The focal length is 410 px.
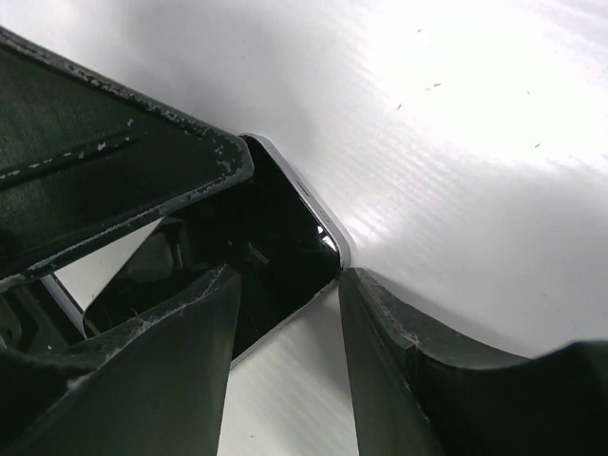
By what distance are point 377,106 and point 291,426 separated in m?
0.132

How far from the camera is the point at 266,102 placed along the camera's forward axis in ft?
0.543

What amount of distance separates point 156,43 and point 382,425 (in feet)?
0.617

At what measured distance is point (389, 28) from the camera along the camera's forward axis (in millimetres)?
141

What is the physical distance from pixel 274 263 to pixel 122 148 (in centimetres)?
7.1

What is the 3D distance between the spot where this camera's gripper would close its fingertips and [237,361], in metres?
0.055

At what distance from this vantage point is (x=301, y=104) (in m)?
0.158

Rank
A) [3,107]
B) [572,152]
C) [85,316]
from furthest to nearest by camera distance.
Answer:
1. [85,316]
2. [572,152]
3. [3,107]

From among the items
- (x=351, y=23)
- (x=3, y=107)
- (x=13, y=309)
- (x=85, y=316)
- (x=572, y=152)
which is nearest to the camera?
(x=3, y=107)

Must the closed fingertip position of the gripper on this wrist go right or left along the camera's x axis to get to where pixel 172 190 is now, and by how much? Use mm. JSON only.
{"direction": "left", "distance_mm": 34}

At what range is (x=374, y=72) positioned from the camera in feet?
0.473

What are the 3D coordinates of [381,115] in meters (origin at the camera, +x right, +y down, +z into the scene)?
(0.027, -0.040, 0.144)

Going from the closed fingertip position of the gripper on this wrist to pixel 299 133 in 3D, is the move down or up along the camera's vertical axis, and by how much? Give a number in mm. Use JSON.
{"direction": "up", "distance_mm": 54}

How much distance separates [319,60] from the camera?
153 mm

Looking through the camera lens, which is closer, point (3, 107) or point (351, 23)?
point (3, 107)

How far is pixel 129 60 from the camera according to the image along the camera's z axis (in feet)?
0.659

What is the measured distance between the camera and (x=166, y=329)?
0.086 m

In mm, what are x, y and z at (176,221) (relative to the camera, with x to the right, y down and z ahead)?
(-57, -3, 181)

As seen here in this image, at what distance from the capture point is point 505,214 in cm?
12.8

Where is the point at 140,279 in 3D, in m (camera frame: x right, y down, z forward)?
(-0.078, 0.025, 0.194)

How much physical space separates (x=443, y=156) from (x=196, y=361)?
0.099 metres

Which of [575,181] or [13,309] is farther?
[13,309]

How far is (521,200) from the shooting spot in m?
0.126

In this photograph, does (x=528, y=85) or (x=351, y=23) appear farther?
(x=351, y=23)

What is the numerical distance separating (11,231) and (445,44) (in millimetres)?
138

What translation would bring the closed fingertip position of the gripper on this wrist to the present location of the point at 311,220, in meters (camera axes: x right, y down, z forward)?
(0.008, -0.020, 0.004)
